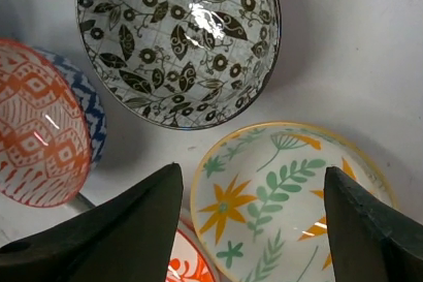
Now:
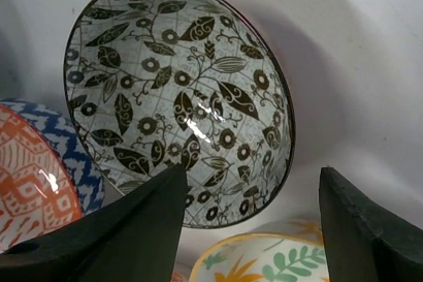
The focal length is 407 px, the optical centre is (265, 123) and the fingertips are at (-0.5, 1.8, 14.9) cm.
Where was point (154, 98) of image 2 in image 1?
[153, 31]
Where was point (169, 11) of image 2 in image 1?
out of view
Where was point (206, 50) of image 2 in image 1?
out of view
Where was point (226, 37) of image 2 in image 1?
out of view
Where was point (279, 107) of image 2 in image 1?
[265, 22]
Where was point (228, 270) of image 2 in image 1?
[226, 186]
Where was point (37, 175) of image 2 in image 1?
[39, 129]
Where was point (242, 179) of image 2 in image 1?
[236, 89]
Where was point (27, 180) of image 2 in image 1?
[29, 135]
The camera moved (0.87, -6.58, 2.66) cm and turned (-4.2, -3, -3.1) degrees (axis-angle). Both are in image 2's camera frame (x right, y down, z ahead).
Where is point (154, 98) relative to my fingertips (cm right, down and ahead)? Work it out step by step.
Match in image 1: (153, 31)
Lens distortion: small
Corrected for the turn = (153, 31) rotated by (4.2, 3, 3.1) degrees = (180, -5)
Shift in y = -5 − 98 = -103 px
Pixels from centre = -5 − 123 = -128 px
Depth = (focal length × move down − pixels from centre × move ahead) ÷ shift = (407 × (-6.58) − (-128) × 2.66) ÷ (-103) = (-2678.06 − (-340.48)) ÷ (-103) = -2337.58 ÷ (-103) = 22.7 cm
Right of the camera = (x − centre x) × depth ÷ focal length = (154 − 265) × 22.7 ÷ 407 = -6.2 cm
Down from the camera = (y − centre y) × depth ÷ focal length = (98 − 123) × 22.7 ÷ 407 = -1.4 cm
From the fingertips = (right, down, depth) − fingertips = (-6.2, -1.4, 22.7) − (-0.5, 1.8, 14.9) = (-5.7, -3.2, 7.8) cm
Would the fingertips close on that exact spot? no
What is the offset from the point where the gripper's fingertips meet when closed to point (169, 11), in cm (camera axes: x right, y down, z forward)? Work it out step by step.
Match in image 1: out of view, so can't triangulate
Depth ≈ 19.6 cm
Right of the camera = (x − centre x) × depth ÷ focal length = (169 − 265) × 19.6 ÷ 407 = -4.6 cm
Down from the camera = (y − centre y) × depth ÷ focal length = (11 − 123) × 19.6 ÷ 407 = -5.4 cm
From the fingertips = (right, down, depth) − fingertips = (-4.6, -5.4, 19.6) − (-0.5, 1.8, 14.9) = (-4.1, -7.2, 4.7) cm
Would the fingertips close on that exact spot? no
